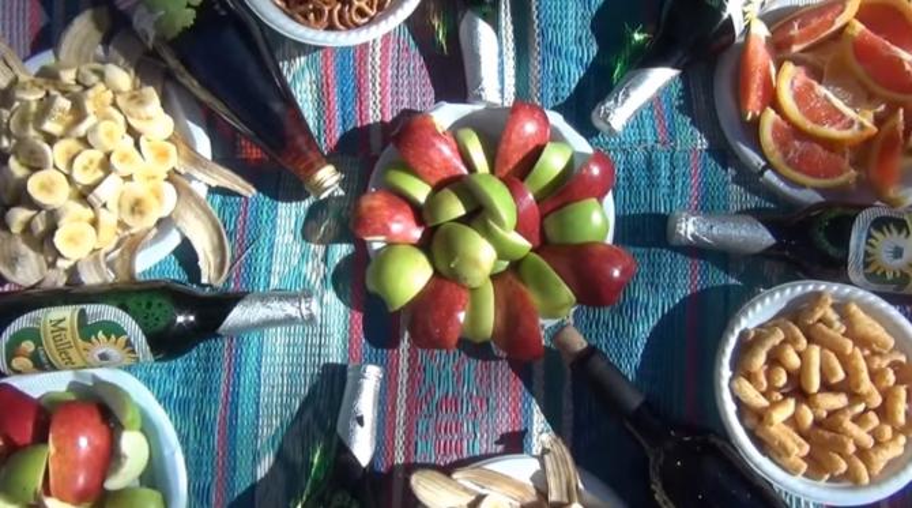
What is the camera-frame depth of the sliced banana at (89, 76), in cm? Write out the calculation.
Edges: (76, 74), (102, 74)
Physical span across the view ≈ 2.1 cm
Span in the image = 102 - 76 = 26 px
Focal length ≈ 1050 px
Depth = focal length · physical span / span in the image = 1050 · 2.1 / 26 = 84.8 cm
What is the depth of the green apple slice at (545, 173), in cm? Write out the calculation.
Edges: (565, 143), (533, 195)
Physical span across the view ≈ 5.2 cm
Span in the image = √((565 - 533)² + (195 - 143)²) = 61 px
Depth = focal length · physical span / span in the image = 1050 · 5.2 / 61 = 89.5 cm
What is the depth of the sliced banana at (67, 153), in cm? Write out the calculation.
Edges: (76, 138), (57, 168)
Physical span across the view ≈ 2.8 cm
Span in the image = √((76 - 57)² + (168 - 138)²) = 36 px
Depth = focal length · physical span / span in the image = 1050 · 2.8 / 36 = 81.7 cm
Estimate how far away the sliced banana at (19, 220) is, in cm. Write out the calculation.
Edges: (4, 214), (36, 214)
Physical span across the view ≈ 2.6 cm
Span in the image = 36 - 4 = 32 px
Depth = focal length · physical span / span in the image = 1050 · 2.6 / 32 = 85.3 cm
